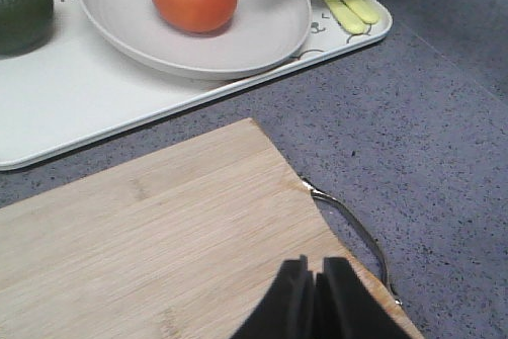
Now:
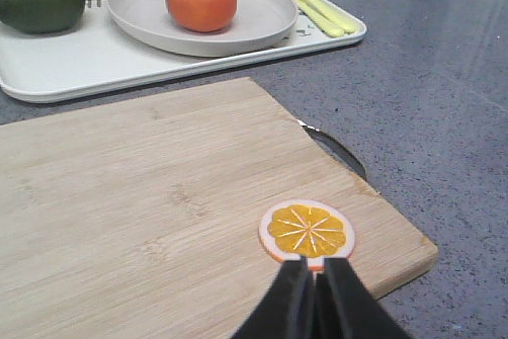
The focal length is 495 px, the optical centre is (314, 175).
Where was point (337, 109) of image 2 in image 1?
[354, 153]
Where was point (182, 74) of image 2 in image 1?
[174, 112]
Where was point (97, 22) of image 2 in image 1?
[71, 27]
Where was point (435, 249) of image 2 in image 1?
out of view
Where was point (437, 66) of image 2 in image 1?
[473, 71]
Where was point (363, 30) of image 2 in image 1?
[388, 24]
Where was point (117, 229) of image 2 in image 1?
out of view
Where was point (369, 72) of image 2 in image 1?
[393, 87]
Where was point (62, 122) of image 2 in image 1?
[32, 215]
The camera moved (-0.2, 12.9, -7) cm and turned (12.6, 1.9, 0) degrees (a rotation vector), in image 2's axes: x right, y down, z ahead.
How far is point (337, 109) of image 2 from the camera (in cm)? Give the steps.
Same point in image 1: (354, 153)
Lens distortion: small
Without the rotation = (354, 153) rotated by (-12.6, -1.9, 0) degrees = (338, 263)
Shift in y = 263 - 109 = 154 px
Pixels from centre = 263 - 175 = 88 px
Depth = (focal length * move down - pixels from centre * move ahead) / shift = (495 * 12.9 - 88 * (-7)) / 154 = (6385.5 - (-616)) / 154 = 7001.5 / 154 = 45.5 cm
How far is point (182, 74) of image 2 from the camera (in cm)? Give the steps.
Same point in image 1: (174, 112)
Lens distortion: small
Without the rotation = (174, 112) rotated by (-12.6, -1.9, 0) degrees = (157, 221)
Shift in y = 221 - 74 = 147 px
Pixels from centre = 221 - 175 = 46 px
Depth = (focal length * move down - pixels from centre * move ahead) / shift = (495 * 12.9 - 46 * (-7)) / 147 = (6385.5 - (-322)) / 147 = 6707.5 / 147 = 45.6 cm
